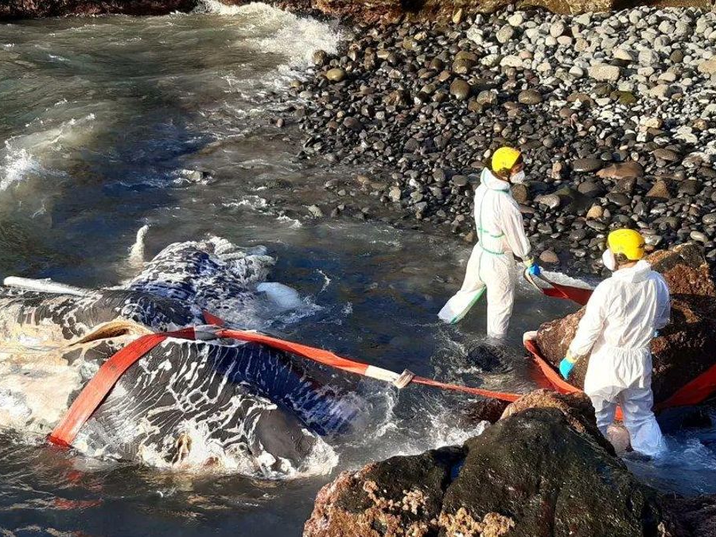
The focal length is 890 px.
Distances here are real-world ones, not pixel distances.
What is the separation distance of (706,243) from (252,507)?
6.38m

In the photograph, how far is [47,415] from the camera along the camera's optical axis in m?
6.96

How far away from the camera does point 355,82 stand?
14.7 m

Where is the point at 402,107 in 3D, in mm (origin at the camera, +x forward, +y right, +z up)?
(13679, 678, 2476)

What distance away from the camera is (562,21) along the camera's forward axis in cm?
1496

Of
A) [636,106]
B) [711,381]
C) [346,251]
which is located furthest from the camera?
[636,106]

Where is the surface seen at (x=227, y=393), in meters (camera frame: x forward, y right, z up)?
(6.62, -0.96, -0.92)

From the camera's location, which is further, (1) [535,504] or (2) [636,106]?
(2) [636,106]

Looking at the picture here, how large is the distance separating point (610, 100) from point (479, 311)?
4974 mm

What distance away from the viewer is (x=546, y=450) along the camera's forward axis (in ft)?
13.9

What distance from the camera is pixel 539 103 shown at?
13148mm

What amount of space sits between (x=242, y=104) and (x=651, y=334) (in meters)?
9.43

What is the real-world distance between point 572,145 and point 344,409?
21.1 feet

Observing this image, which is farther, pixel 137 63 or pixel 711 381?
pixel 137 63

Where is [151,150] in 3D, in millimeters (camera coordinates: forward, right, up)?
(13329, -3070, 1752)

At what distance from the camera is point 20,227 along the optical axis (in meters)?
11.2

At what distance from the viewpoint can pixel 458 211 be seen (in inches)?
447

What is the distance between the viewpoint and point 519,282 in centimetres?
995

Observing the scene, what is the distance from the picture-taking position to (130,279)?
9.79 meters

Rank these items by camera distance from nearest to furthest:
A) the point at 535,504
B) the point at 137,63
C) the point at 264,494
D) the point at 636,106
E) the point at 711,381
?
the point at 535,504
the point at 264,494
the point at 711,381
the point at 636,106
the point at 137,63

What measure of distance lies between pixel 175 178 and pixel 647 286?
25.3 ft

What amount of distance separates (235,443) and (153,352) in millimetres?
989

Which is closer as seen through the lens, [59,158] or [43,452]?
[43,452]
